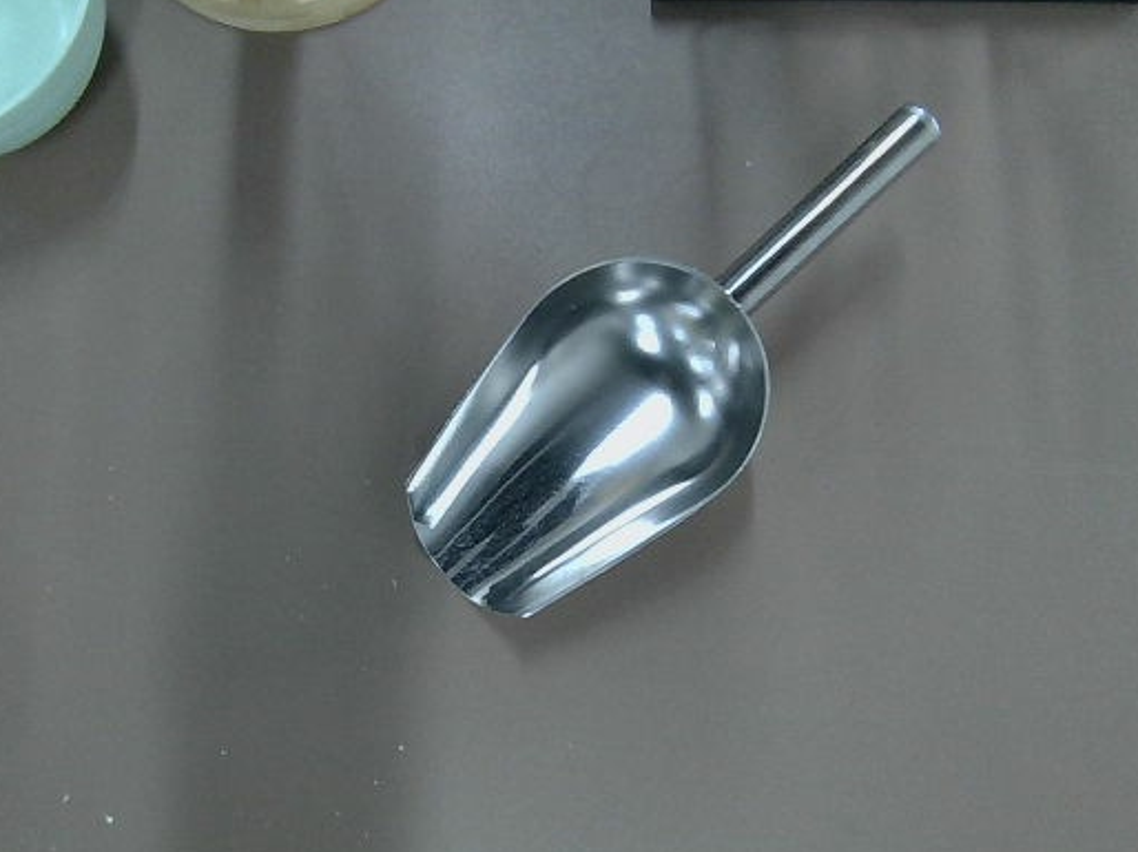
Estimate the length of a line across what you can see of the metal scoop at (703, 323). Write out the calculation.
Physical span ≈ 23.8 cm
Edges: (449, 578), (919, 108)
Span in the image = √((919 - 449)² + (578 - 108)²) = 665 px
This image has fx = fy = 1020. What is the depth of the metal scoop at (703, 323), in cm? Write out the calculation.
Distance from the camera = focal length · physical span / span in the image = 1020 · 23.8 / 665 = 36.5 cm
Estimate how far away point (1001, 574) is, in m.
0.392
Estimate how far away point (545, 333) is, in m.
0.384
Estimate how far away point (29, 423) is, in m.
0.423
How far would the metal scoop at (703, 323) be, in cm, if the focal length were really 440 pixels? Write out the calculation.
Distance from the camera = focal length · physical span / span in the image = 440 · 23.8 / 665 = 15.7 cm
